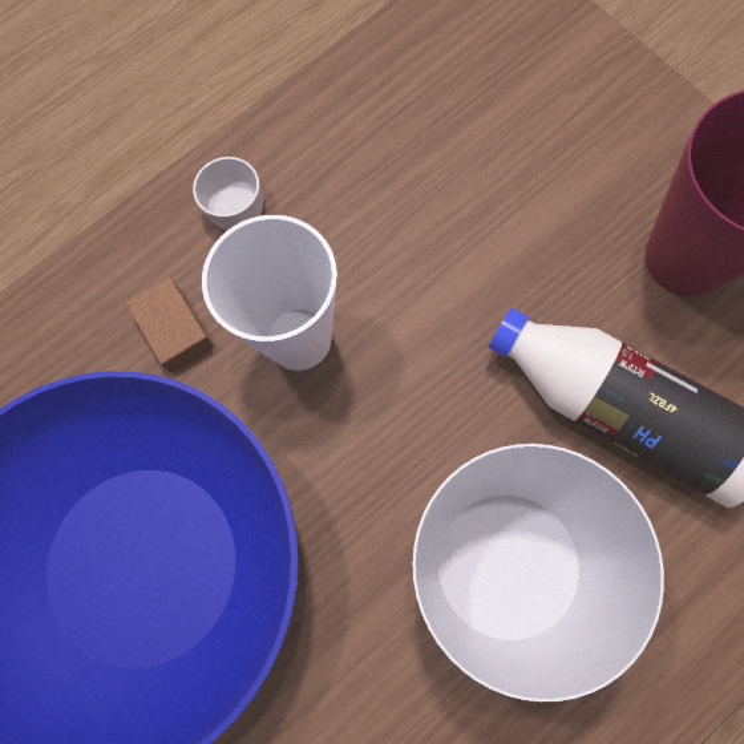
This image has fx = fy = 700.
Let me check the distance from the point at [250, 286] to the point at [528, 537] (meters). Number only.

0.234

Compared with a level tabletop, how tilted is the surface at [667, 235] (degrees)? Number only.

82

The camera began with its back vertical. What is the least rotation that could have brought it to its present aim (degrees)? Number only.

75

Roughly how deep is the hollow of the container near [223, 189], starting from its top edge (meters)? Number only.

0.026

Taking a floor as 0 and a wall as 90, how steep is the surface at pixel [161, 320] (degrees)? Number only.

0

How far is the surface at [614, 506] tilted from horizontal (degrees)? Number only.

86

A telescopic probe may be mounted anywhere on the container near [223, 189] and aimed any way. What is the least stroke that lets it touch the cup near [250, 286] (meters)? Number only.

0.066

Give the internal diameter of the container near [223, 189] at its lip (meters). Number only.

0.043

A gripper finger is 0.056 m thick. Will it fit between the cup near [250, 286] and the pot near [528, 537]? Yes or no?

Yes

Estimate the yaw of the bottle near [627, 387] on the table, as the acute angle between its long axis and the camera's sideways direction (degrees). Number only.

32

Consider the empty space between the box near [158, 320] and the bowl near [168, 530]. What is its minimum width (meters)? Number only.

0.037

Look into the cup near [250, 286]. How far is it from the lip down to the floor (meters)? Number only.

0.106

